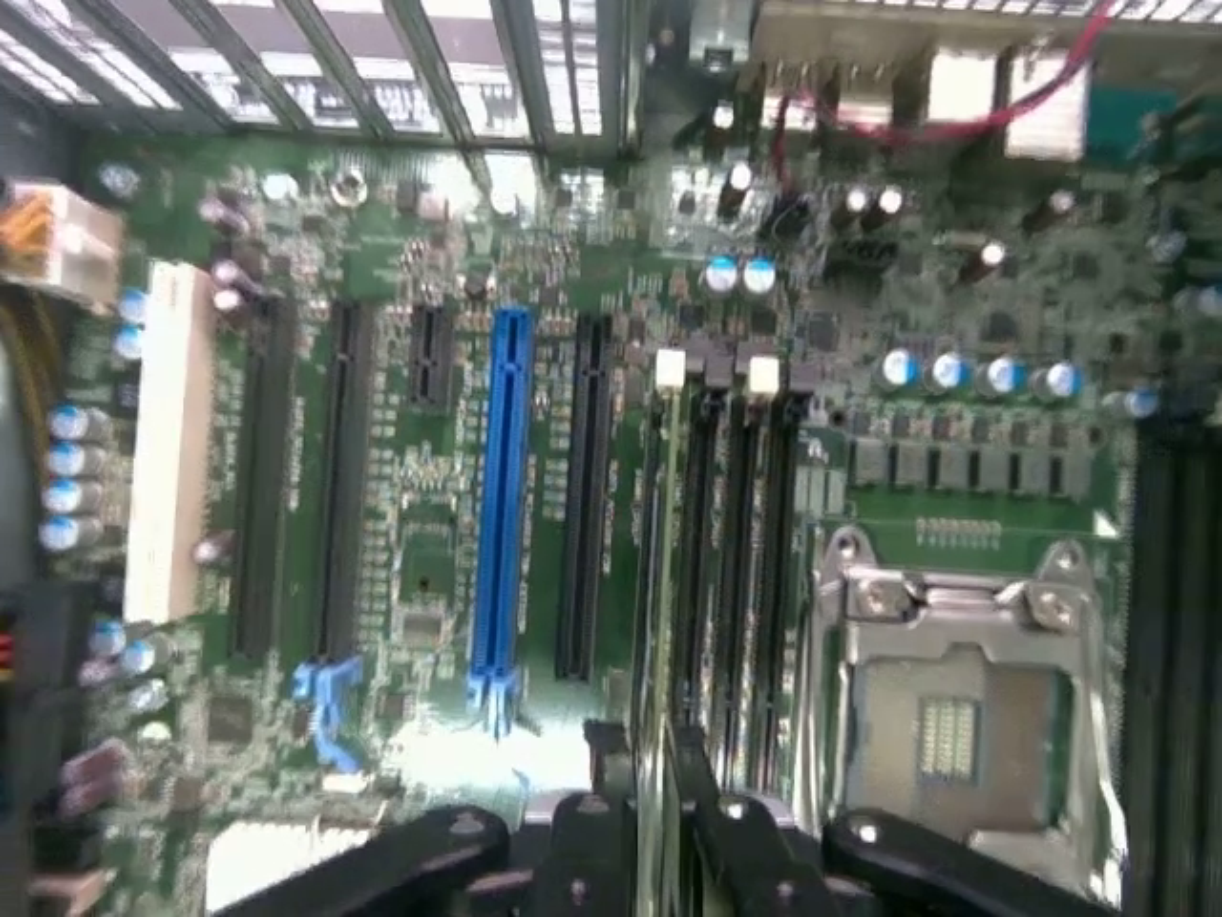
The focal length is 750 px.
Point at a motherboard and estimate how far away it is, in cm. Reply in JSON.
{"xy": [443, 469], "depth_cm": 19.1}
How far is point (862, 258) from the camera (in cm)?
18.4
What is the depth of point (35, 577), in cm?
18.8
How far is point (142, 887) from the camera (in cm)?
18.9
